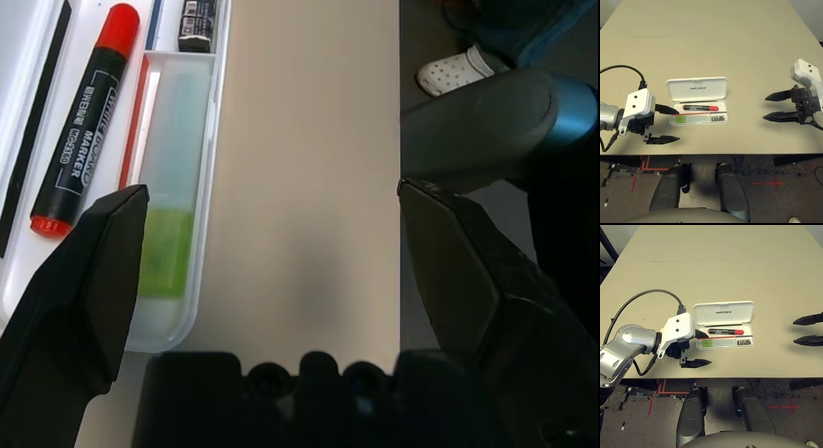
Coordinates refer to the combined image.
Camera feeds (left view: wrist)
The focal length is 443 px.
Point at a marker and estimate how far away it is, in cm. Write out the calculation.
Location: (89, 125)
Edge pixels: (68, 114), (107, 129)
Apparent size = √((107 - 68)² + (129 - 114)²) = 42 px
True size ≈ 1.9 cm
Depth = focal length × true size / apparent size = 443 × 1.9 / 42 = 20.0 cm
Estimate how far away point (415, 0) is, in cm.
118.9
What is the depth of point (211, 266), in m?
0.193
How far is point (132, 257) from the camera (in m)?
0.110
